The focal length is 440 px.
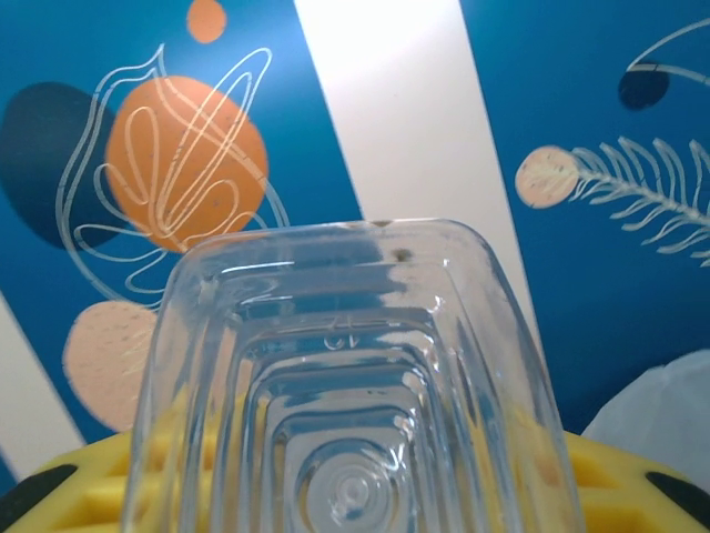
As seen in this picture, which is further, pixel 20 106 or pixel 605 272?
pixel 20 106

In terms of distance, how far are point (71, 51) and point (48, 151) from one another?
97 mm

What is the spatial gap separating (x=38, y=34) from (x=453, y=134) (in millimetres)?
379

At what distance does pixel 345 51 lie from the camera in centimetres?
35.4

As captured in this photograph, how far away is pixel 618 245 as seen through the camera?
0.37 metres

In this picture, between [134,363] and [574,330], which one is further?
[134,363]

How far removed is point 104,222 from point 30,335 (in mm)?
178

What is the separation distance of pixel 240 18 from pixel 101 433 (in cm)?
48.1

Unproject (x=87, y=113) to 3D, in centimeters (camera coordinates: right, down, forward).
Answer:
(-24.7, -14.2, 40.1)

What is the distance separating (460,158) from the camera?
0.37m

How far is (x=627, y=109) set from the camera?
33.8 centimetres

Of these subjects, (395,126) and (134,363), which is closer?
(395,126)

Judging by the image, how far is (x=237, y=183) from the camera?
1.310 feet

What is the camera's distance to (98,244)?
0.44m

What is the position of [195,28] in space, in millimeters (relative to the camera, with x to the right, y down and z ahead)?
(-133, -202, 366)

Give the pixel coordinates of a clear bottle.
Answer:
[355, 378]

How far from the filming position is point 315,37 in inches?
13.95

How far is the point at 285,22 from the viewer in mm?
355
